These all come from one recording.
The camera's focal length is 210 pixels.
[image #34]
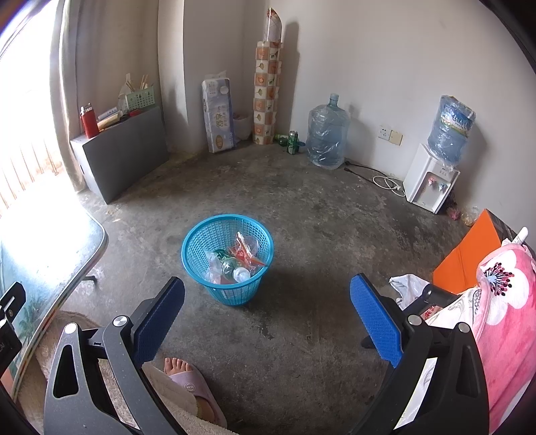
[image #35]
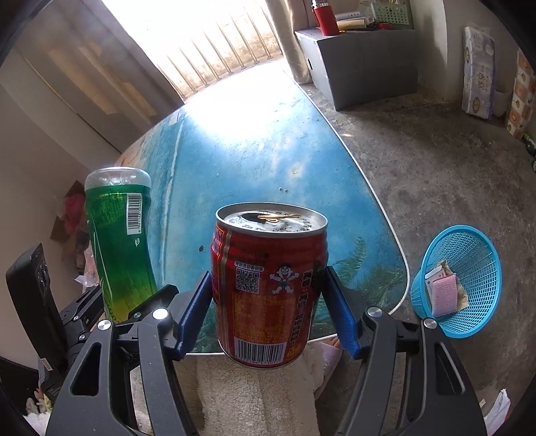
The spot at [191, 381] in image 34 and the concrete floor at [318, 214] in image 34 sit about 0.871 meters from each other.
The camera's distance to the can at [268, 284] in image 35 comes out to 0.089 meters.
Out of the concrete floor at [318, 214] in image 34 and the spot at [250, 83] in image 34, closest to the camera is the concrete floor at [318, 214] in image 34.
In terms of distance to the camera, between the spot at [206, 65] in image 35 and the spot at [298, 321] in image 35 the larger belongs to the spot at [206, 65] in image 35.
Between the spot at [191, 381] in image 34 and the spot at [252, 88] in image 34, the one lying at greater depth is the spot at [252, 88] in image 34.
